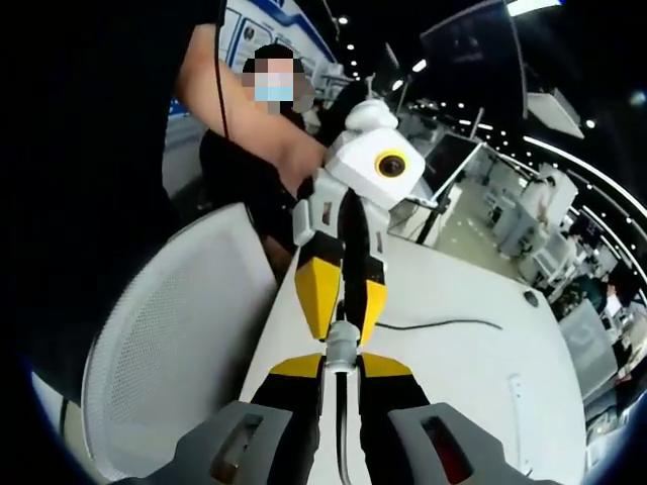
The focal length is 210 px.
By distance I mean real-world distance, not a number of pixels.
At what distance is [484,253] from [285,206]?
301.6 cm

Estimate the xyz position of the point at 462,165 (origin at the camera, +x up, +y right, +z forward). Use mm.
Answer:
(237, 355, 477)

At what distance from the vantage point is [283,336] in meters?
0.323

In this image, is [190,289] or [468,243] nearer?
[190,289]

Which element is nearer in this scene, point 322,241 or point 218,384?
point 322,241

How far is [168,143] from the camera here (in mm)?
1019

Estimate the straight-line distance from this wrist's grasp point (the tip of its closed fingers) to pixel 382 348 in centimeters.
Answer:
26.5

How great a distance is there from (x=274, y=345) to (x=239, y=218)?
8.31 inches

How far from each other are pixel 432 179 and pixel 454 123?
14.703 ft

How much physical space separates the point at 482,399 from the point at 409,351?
0.705 feet

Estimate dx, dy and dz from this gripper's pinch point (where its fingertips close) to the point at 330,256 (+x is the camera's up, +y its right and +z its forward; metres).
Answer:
(0.059, -0.006, 0.015)

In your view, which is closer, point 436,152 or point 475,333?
point 475,333

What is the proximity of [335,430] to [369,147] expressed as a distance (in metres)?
0.336

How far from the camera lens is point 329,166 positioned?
0.543ft

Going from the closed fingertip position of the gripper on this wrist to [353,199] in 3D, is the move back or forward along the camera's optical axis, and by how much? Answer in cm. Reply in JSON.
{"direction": "forward", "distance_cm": 6.1}

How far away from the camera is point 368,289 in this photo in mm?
148

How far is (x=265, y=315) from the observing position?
0.370m

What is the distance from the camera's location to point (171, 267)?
21.3 cm

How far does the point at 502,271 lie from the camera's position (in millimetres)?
2367

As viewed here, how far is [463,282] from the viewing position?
571 millimetres

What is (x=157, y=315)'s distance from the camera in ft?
0.602

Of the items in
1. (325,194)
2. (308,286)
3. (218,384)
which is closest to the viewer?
(308,286)

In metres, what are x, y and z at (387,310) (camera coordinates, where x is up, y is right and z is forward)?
(-0.123, 0.113, 0.422)

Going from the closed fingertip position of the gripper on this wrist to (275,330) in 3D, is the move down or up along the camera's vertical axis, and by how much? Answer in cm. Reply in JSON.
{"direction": "down", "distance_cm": 6.9}

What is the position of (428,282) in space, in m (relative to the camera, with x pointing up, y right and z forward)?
(-0.083, 0.253, 0.528)

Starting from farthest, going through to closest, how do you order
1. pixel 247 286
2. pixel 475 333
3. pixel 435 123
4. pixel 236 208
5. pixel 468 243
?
pixel 435 123, pixel 468 243, pixel 475 333, pixel 247 286, pixel 236 208

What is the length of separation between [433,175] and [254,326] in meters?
0.676
